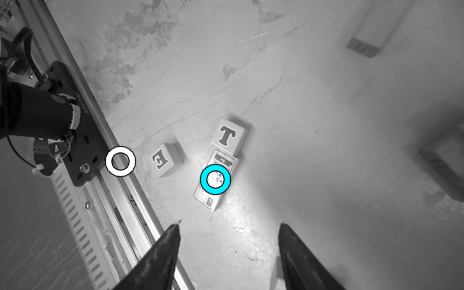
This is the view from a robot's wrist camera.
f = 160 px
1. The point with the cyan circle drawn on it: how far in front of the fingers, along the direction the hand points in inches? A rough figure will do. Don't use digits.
Three inches
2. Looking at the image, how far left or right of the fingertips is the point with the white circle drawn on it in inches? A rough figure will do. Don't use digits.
Six inches left
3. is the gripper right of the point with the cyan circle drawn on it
Yes
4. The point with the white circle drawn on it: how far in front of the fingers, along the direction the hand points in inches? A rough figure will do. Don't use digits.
Five inches
